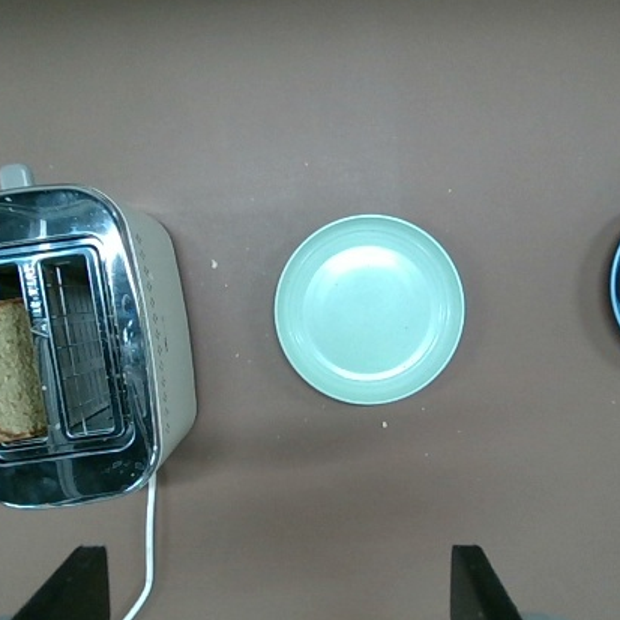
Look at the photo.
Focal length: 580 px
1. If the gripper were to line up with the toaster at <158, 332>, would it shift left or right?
Left.
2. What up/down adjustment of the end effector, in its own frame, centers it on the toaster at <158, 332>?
3.9 cm up in the wrist view.
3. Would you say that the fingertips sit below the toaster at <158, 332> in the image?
Yes.
